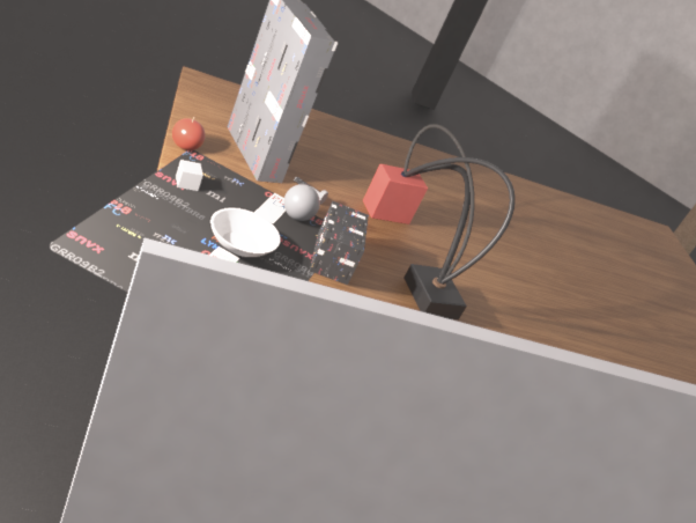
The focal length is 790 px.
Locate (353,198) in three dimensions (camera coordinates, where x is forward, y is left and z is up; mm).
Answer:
(1617, -11, 129)

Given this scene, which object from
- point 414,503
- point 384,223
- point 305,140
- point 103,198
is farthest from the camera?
point 103,198

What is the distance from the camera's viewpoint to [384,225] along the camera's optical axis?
5.182ft

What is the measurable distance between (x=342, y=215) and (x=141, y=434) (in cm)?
65.1

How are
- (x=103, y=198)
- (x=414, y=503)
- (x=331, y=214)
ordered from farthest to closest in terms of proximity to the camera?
(x=103, y=198), (x=331, y=214), (x=414, y=503)

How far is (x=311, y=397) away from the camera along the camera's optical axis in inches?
32.05

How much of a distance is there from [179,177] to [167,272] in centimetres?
72.2

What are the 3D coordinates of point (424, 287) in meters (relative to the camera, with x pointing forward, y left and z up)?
(1.384, -0.134, -0.045)

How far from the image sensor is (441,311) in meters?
1.382

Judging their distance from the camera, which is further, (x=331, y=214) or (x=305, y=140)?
(x=305, y=140)

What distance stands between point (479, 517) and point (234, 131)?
3.158 feet

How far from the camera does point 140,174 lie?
2563mm

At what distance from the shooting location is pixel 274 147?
4.884 feet

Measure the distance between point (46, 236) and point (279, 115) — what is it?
1.004 meters

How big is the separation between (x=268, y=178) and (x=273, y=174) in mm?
13

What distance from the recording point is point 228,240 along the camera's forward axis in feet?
4.361

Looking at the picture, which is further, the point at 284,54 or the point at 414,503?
the point at 284,54

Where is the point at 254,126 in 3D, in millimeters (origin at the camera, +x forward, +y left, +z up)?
(1539, 181, 262)

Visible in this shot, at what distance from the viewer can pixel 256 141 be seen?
1.533 metres

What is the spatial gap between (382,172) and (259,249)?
0.345 metres

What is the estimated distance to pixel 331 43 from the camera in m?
1.388

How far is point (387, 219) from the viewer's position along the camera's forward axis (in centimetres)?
159.2
